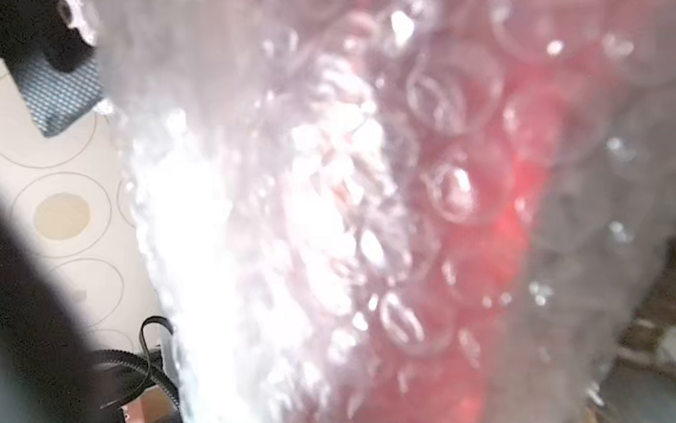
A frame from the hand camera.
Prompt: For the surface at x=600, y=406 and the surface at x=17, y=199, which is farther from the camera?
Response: the surface at x=17, y=199

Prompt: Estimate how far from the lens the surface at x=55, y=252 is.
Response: 56.5 centimeters

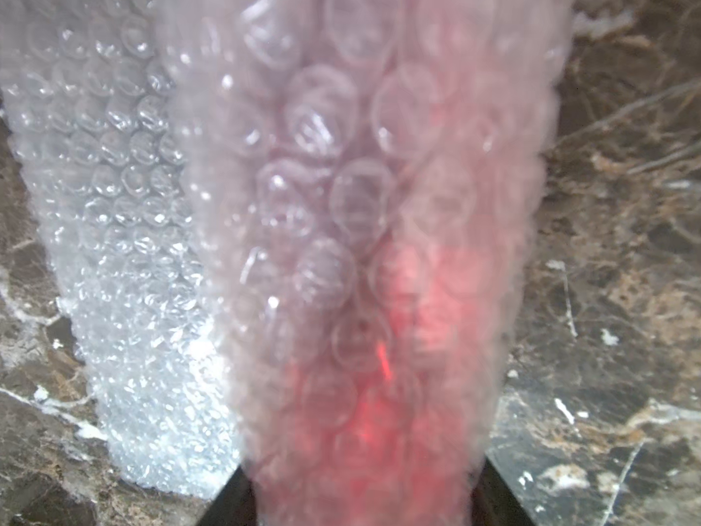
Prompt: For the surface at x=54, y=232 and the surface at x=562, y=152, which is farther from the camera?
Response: the surface at x=54, y=232

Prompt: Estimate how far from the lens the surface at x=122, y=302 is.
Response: 13.8 centimeters

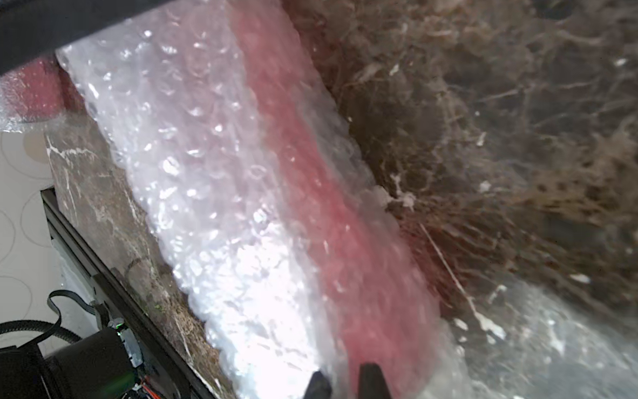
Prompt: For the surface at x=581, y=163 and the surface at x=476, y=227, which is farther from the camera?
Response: the surface at x=476, y=227

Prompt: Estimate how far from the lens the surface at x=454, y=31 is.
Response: 10.3 centimeters

